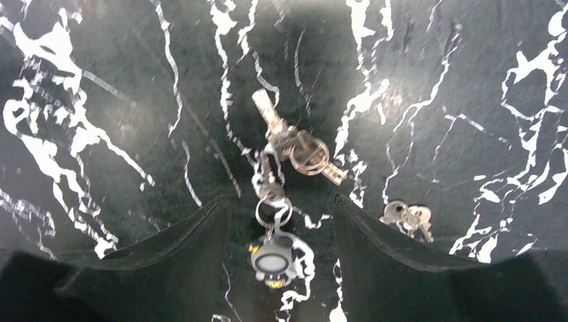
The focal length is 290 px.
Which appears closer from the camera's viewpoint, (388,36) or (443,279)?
(443,279)

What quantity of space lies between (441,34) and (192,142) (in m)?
0.142

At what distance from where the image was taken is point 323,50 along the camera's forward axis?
144mm

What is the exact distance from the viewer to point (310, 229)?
0.194 m

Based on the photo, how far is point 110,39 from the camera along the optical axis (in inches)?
5.73

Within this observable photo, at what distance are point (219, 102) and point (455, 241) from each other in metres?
0.176

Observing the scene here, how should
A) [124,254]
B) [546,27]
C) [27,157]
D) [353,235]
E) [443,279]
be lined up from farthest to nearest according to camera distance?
[27,157]
[546,27]
[353,235]
[124,254]
[443,279]

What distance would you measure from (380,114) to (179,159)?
119 mm

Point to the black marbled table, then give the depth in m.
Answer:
(101, 80), 0.155 m

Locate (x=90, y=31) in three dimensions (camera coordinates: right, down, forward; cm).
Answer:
(-9.8, -6.7, 14.4)

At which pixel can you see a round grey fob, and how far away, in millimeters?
[273, 260], 181 millimeters

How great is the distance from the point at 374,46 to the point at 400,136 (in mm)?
51

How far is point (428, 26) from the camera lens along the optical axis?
13.7 cm

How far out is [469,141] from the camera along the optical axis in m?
0.162

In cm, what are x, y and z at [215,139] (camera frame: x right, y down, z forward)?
(-4.0, -1.4, 16.8)

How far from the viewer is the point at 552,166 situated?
16.6 cm

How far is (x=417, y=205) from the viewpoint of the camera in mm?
182

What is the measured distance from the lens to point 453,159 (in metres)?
0.167

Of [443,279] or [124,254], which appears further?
[124,254]
